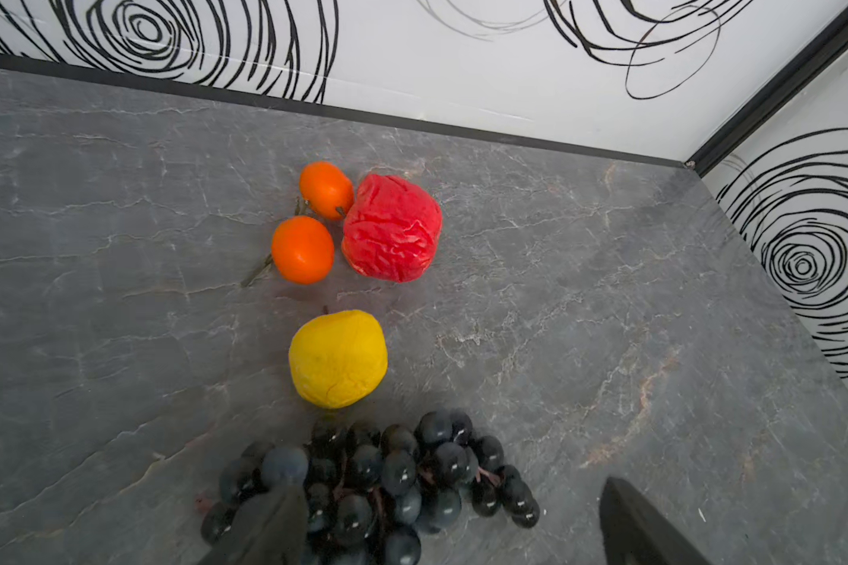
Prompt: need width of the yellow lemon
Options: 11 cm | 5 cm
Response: 5 cm

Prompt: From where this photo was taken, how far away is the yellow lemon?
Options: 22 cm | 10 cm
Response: 22 cm

